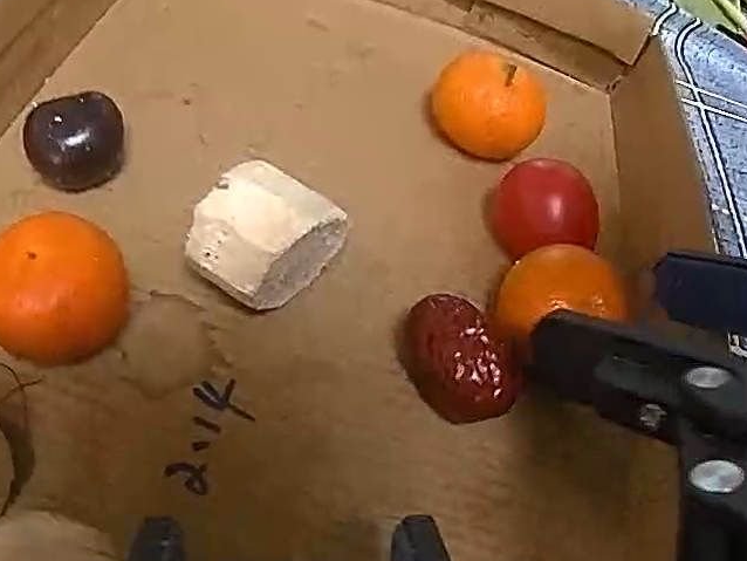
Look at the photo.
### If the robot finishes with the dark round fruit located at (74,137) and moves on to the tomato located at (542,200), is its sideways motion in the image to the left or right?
right

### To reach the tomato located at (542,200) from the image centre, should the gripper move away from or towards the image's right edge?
towards

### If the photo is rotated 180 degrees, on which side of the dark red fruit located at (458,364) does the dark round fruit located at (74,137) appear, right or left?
right

